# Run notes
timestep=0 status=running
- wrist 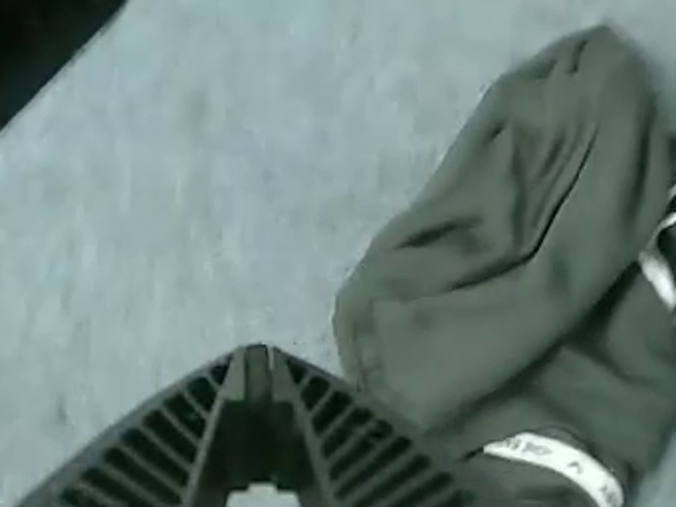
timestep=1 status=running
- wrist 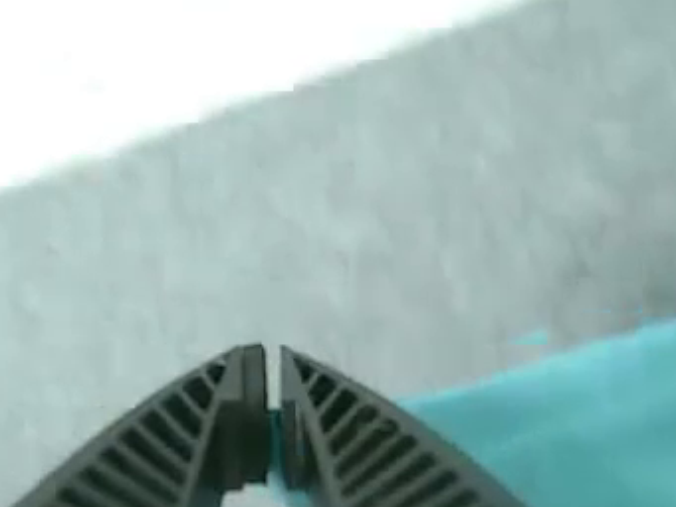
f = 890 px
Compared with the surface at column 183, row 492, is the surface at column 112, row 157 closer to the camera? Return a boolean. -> False
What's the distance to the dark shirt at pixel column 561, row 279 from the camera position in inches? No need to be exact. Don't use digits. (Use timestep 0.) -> Thirteen inches.
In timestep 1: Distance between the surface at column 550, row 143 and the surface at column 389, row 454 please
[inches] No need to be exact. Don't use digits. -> Fourteen inches.
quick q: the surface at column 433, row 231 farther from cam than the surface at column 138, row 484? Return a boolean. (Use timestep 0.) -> True
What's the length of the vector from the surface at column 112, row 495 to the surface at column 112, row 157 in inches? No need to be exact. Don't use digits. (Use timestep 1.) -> Eighteen inches.
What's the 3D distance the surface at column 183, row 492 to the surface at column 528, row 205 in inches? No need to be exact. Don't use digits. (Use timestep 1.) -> Fourteen inches.
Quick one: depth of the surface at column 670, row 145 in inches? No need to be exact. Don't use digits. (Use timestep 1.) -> Seventeen inches.
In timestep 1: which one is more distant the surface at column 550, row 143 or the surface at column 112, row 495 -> The surface at column 550, row 143.
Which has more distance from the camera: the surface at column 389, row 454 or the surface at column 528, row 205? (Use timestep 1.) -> The surface at column 528, row 205.
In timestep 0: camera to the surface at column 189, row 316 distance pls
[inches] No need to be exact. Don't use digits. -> Sixteen inches.
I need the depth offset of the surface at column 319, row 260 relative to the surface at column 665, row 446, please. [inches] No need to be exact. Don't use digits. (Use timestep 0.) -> Three inches.
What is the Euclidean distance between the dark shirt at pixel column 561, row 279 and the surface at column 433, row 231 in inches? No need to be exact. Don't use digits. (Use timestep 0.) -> Two inches.
